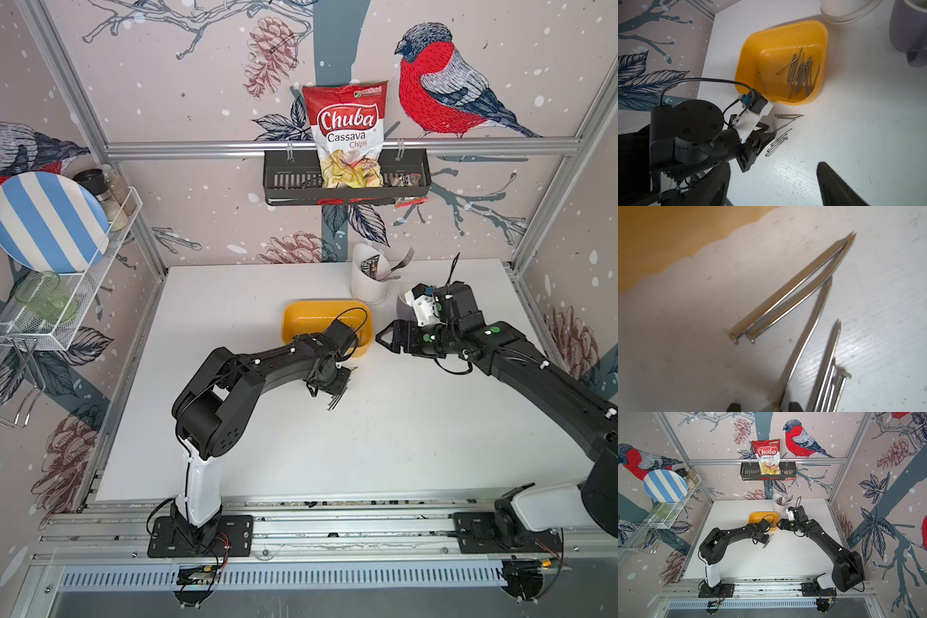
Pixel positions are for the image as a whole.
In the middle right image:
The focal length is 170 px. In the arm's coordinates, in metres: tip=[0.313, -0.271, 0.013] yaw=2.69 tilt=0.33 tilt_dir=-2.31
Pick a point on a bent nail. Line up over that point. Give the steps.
Bent nail: pixel (804, 344)
Spot straight below the gripper: (766, 406)
Offset right in the image ≈ 0.021 m
Offset up in the image ≈ 0.035 m
Image right, in the arm's axes = (cos(yaw), sin(yaw)) = (cos(2.69), sin(2.69)) = (-0.900, 0.436)
Image up, in the arm's axes = (-sin(yaw), cos(yaw)) = (-0.436, -0.900)
Move = offset right * image right + offset up * image up = 0.021 * (-0.900, 0.436) + 0.035 * (-0.436, -0.900) = (-0.034, -0.022) m
Goal = tip + move = (0.313, -0.271) + (-0.034, -0.022) = (0.279, -0.293) m
Distance to move = sqrt((-0.034)^2 + (-0.022)^2) = 0.040 m
Lined up already (within 0.02 m)? 0.040 >= 0.02, so no
